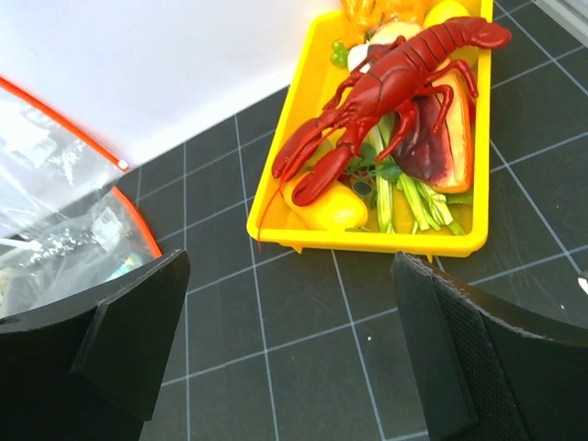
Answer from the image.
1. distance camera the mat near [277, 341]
0.400 m
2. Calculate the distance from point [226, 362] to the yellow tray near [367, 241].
0.219 m
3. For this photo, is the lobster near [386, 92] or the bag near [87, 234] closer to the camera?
The lobster
